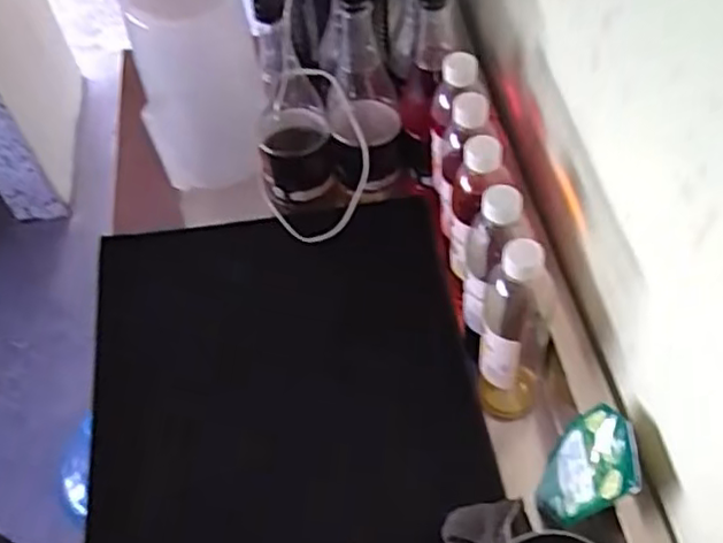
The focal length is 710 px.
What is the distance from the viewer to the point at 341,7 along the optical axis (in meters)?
0.742

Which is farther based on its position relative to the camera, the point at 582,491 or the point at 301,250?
the point at 301,250

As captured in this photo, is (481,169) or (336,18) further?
(336,18)

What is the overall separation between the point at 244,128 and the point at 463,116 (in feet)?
1.014

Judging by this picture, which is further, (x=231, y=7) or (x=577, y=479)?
(x=231, y=7)

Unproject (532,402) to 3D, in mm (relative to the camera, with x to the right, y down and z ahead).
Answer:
(185, 140, 746)

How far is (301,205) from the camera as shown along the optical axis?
88.4cm

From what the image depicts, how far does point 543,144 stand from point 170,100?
0.421 metres

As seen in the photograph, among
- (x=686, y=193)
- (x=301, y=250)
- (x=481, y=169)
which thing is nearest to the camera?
(x=686, y=193)

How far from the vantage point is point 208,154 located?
90.8 centimetres

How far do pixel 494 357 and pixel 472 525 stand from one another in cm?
15.2

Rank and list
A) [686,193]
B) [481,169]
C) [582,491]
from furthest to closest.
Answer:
[481,169] → [582,491] → [686,193]

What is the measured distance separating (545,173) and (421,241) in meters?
0.177

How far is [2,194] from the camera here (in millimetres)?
1925

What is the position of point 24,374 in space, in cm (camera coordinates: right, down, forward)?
(-80.9, 25.4, 182.1)

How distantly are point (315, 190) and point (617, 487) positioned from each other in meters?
0.489

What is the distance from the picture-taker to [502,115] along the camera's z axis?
31.47 inches

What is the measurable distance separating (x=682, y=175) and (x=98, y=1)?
245.7cm

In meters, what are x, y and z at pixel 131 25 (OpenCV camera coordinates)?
(-0.234, -0.251, 0.798)

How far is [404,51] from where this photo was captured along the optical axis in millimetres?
892

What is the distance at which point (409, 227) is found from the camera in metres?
0.888

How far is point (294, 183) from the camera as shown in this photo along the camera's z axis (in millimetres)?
861

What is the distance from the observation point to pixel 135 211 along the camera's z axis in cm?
92.9
